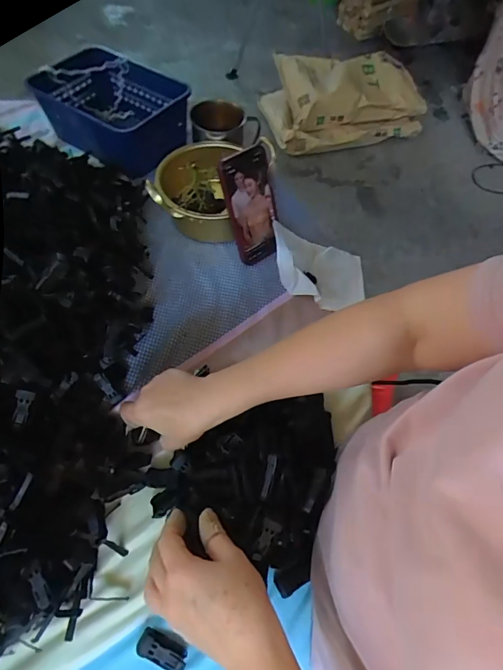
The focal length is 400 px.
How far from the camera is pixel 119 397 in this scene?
0.495 meters

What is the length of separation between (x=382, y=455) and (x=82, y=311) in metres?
0.370

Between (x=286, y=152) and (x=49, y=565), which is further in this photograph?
(x=286, y=152)

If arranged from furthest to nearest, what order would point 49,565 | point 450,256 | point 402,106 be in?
1. point 402,106
2. point 450,256
3. point 49,565

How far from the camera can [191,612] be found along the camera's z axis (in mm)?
284

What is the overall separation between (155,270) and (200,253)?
3.07 inches

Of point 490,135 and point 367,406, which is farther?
point 490,135

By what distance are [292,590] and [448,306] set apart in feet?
1.056

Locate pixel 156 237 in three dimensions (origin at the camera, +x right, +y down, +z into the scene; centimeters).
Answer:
(-15.1, -15.6, 64.1)

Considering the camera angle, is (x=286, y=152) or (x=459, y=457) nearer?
(x=459, y=457)

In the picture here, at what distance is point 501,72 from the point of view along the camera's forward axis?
205.6 centimetres

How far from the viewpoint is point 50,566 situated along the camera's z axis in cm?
36.2

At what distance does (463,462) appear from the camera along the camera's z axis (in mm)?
197

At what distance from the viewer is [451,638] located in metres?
0.163

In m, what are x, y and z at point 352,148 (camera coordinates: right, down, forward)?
(0.547, -1.009, 2.161)

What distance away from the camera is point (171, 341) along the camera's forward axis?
0.560 m

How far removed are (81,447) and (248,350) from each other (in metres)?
0.237

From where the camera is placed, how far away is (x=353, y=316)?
35.3cm

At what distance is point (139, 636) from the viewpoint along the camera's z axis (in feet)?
1.259

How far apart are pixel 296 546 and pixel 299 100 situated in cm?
230.0

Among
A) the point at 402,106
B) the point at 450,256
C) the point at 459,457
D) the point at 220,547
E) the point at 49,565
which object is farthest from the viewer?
the point at 402,106

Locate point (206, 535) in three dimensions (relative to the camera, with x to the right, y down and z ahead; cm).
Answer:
(-3.7, 16.8, 33.6)

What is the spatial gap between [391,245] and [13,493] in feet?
5.555
